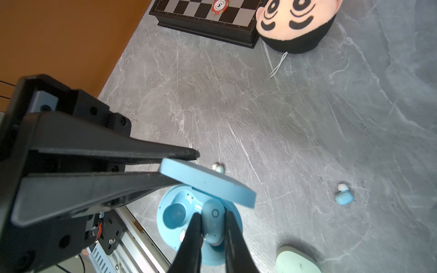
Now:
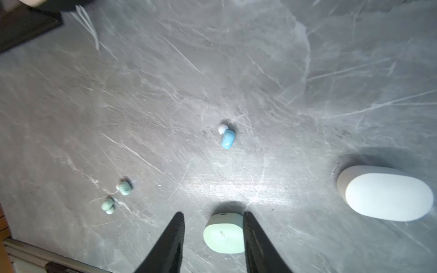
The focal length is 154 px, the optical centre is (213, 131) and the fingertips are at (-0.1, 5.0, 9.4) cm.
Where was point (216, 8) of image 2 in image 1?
[382, 111]
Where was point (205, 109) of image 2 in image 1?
[332, 164]
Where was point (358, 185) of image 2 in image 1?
out of view
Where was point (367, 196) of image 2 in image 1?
out of view
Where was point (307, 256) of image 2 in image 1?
out of view
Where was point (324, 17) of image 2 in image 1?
out of view
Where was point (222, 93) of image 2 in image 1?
[354, 163]
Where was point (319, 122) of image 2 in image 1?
[434, 237]
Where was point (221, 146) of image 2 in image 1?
[334, 198]
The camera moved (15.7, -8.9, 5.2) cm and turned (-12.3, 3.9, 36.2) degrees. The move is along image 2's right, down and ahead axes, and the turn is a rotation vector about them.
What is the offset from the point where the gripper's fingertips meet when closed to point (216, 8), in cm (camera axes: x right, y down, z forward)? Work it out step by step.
Same point in image 1: (382, 111)
Lens distortion: small
With the camera's turn undone = (382, 111) rotated by (12.3, -3.9, -36.2) degrees = (324, -21)
Shift in x = 324 − 216 = 108 px
Pixels from centre = 324 − 213 = 111 px
Depth = (focal length × move right − pixels from centre × move ahead) / shift = (154 × 15.7 − 111 × 5.2) / 108 = (2417.8 − 577.2) / 108 = 1840.6 / 108 = 17.0 cm
Right of the camera ≈ 0.3 cm
Down from the camera ≈ -12.8 cm
From the fingertips = (right, down, depth) − fingertips = (0.3, -12.8, 17.0) − (-0.1, 5.0, 9.4) = (0.4, -17.8, 7.6) cm
Between the fingers? no
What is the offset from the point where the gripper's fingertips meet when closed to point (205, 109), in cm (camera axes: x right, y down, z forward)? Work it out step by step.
Same point in image 1: (332, 164)
Lens distortion: small
With the camera's turn undone = (332, 164) rotated by (12.3, -3.9, -36.2) degrees = (306, 60)
Shift in x = 306 − 205 = 101 px
Pixels from centre = 306 − 213 = 93 px
Depth = (focal length × move right − pixels from centre × move ahead) / shift = (154 × 15.7 − 93 × 5.2) / 101 = (2417.8 − 483.6) / 101 = 1934.2 / 101 = 19.2 cm
Right of the camera = (x − centre x) × depth / focal length = (205 − 213) × 19.2 / 154 = -1.0 cm
Down from the camera = (y − centre y) × depth / focal length = (109 − 131) × 19.2 / 154 = -2.7 cm
From the fingertips = (right, down, depth) − fingertips = (-1.0, -2.7, 19.2) − (-0.1, 5.0, 9.4) = (-0.9, -7.7, 9.8) cm
Between the fingers? no
